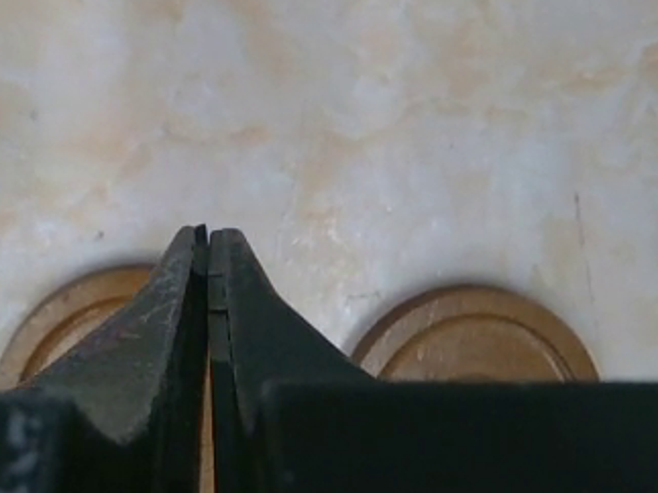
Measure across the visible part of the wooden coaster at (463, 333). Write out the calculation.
Actual size ≈ 8.2 cm
Edge pixels: (370, 331), (575, 336)
Size in pixels = √((575 - 370)² + (336 - 331)²) = 205 px
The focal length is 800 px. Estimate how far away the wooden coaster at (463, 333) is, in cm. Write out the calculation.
Depth = focal length · actual size / size in pixels = 800 · 8.2 / 205 = 32.0 cm
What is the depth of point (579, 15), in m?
0.324
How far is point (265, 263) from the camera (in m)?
0.308
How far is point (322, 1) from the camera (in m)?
0.310
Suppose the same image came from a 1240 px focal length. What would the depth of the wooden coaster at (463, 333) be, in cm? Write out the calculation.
Depth = focal length · actual size / size in pixels = 1240 · 8.2 / 205 = 49.6 cm
